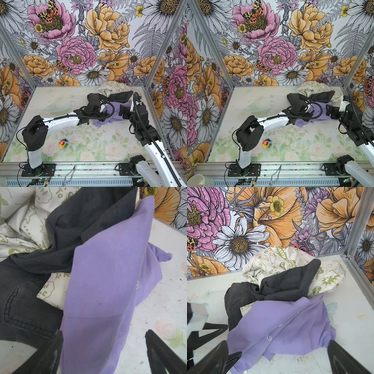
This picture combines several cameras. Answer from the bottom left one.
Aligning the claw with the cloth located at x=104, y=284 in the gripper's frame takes 1 mm right and 21 mm up.
